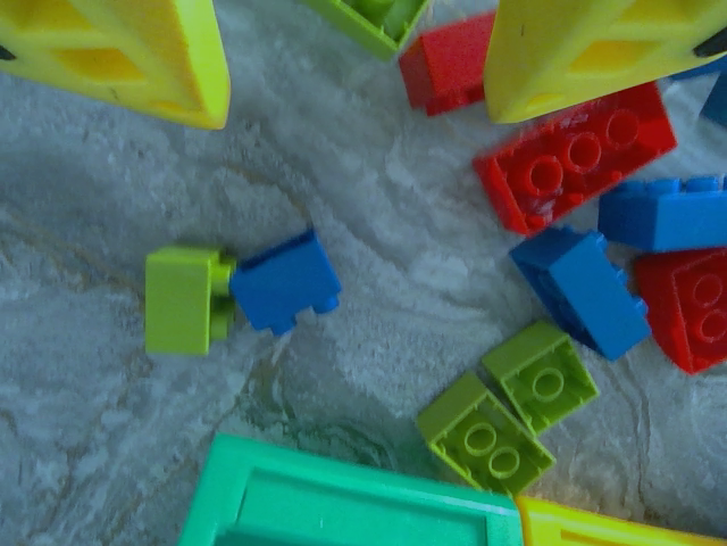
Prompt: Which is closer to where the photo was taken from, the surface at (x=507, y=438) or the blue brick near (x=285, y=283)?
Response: the blue brick near (x=285, y=283)

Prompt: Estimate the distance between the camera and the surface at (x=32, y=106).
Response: 5.8 inches

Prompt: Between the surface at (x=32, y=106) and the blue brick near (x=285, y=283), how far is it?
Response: 4.2 inches

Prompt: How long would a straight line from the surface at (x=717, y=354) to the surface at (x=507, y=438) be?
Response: 3.7 inches

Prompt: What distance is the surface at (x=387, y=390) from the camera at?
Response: 7.4 inches

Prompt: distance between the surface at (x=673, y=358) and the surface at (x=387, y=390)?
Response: 4.8 inches

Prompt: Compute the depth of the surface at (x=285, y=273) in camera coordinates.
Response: 5.5 inches

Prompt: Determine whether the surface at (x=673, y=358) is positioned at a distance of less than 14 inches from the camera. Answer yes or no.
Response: yes

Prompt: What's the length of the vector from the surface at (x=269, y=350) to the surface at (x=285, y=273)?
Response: 2.0 inches

